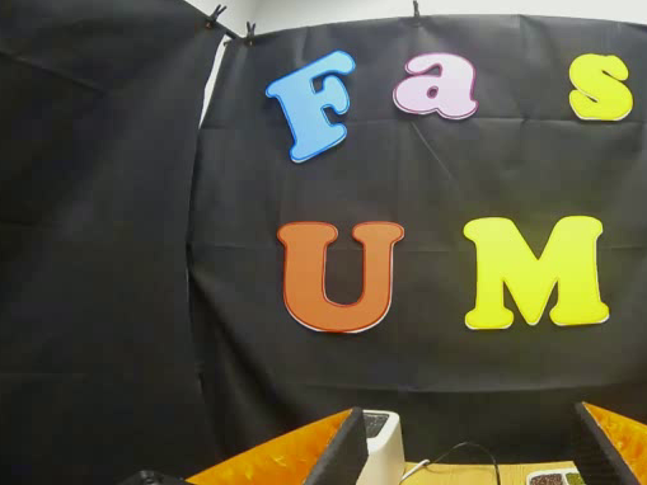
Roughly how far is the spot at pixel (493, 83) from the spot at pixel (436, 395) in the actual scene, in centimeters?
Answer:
88.7 cm
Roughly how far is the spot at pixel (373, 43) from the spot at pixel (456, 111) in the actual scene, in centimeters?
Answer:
34.9 cm
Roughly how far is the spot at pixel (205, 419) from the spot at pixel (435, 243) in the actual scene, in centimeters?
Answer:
80.6 cm
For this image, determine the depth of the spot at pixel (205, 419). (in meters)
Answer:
0.978 m
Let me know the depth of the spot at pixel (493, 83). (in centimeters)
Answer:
89.5 cm
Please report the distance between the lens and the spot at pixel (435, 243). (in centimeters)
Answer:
90.1 cm
